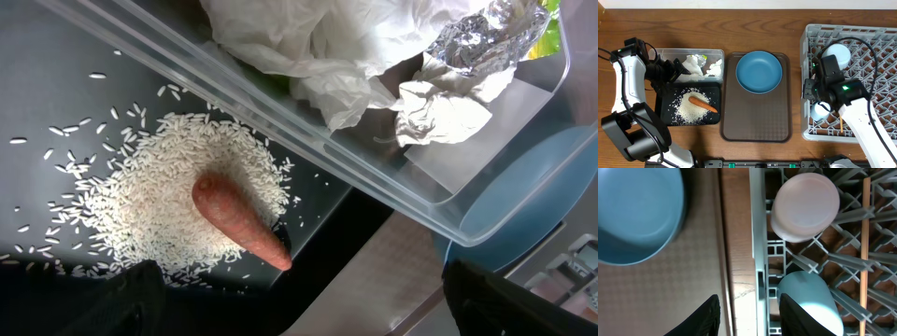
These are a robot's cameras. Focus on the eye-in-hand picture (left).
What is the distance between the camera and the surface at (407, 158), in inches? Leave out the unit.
9.9
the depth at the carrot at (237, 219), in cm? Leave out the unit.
19.1
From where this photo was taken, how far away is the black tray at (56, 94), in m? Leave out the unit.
0.145
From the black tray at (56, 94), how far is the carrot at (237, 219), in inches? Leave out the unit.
4.5
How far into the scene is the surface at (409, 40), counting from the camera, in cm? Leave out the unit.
14.5
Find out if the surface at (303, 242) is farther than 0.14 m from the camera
Yes
